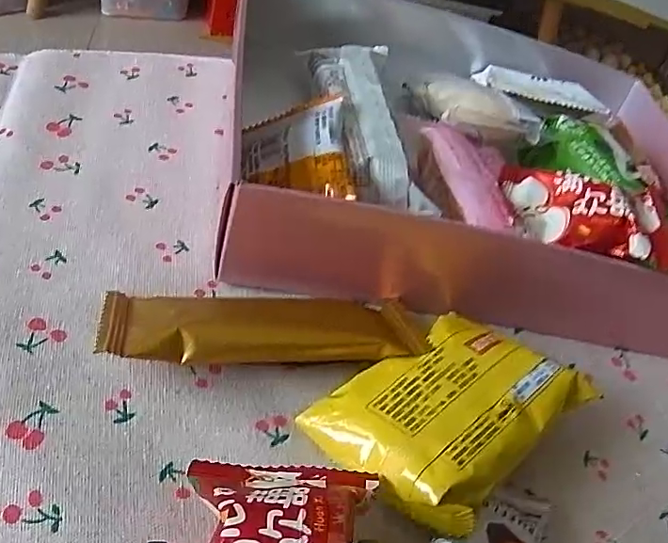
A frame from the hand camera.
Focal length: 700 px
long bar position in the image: x=258, y=331
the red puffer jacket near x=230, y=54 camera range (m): not in this picture
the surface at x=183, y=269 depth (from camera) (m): 0.251
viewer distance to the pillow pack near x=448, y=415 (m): 0.198
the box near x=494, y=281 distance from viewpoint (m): 0.255
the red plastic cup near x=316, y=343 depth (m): not visible
